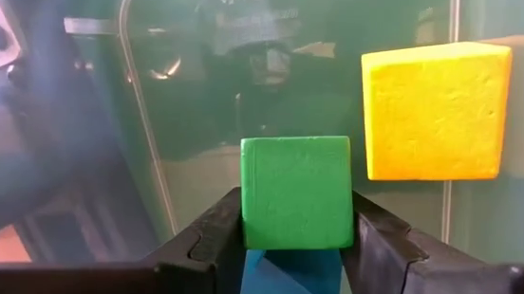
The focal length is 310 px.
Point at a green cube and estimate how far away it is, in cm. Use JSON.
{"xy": [295, 204], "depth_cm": 8.1}
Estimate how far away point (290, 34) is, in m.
0.10
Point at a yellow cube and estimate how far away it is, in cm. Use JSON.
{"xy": [434, 109], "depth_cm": 7.5}
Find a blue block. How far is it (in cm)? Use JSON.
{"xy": [287, 284], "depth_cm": 9.0}
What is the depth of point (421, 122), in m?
0.08
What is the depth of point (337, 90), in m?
0.11
